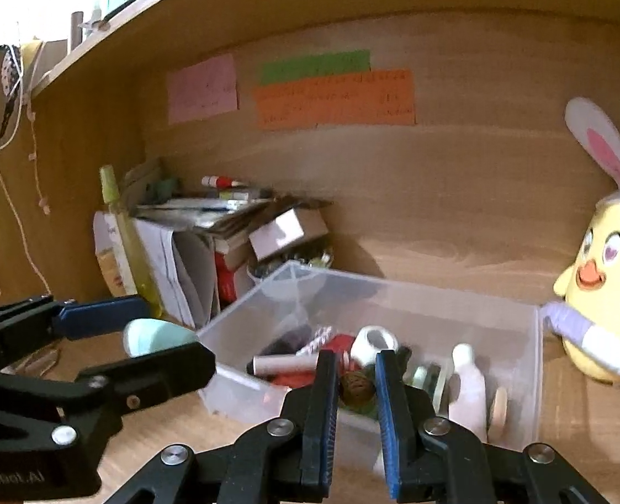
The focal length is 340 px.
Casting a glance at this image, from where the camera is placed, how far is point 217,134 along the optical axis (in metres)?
0.470

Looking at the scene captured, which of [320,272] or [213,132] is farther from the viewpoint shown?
[213,132]

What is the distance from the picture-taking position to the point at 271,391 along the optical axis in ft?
0.670

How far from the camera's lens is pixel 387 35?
12.50 inches

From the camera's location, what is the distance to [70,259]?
0.438 meters

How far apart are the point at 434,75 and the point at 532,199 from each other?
0.175 m

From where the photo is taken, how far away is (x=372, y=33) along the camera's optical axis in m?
0.324

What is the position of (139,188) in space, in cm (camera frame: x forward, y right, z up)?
(47.4, -26.4, 10.0)

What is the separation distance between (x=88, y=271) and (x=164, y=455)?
518mm

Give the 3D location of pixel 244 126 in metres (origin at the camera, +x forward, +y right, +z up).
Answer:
(0.447, -0.094, 0.175)

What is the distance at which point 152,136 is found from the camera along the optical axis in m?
0.528

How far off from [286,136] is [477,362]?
0.349m

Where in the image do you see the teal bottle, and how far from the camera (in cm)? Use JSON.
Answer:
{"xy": [154, 336], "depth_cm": 14.3}

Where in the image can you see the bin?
[521,353]

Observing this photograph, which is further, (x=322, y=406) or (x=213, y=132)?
(x=213, y=132)

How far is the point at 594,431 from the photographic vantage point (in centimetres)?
17.8

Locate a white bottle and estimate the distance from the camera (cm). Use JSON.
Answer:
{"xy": [465, 385], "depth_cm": 24.9}

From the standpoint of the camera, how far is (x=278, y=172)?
0.451m

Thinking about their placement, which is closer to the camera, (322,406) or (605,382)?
(322,406)

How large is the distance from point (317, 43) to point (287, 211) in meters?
0.210
